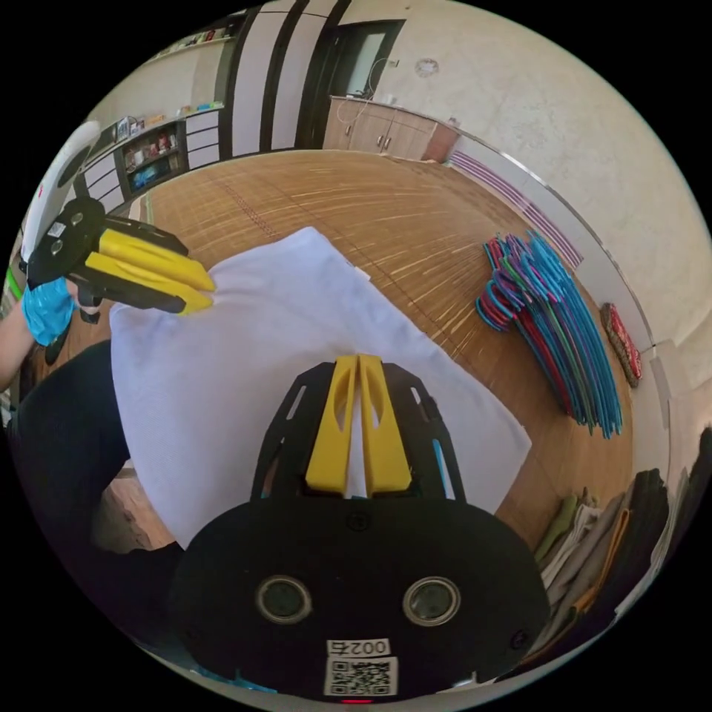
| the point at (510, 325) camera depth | 35.3 cm |
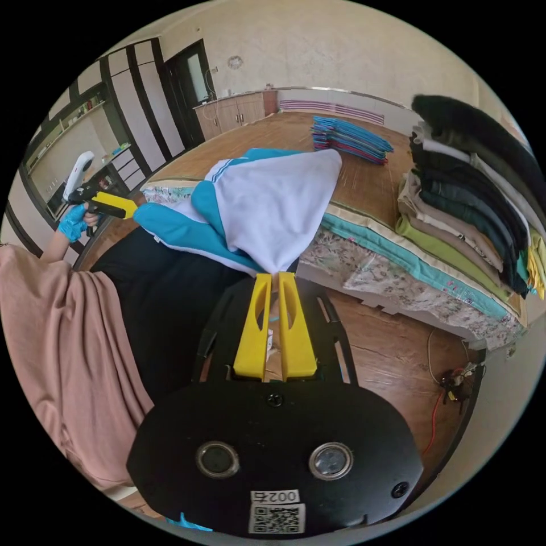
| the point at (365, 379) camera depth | 64.4 cm |
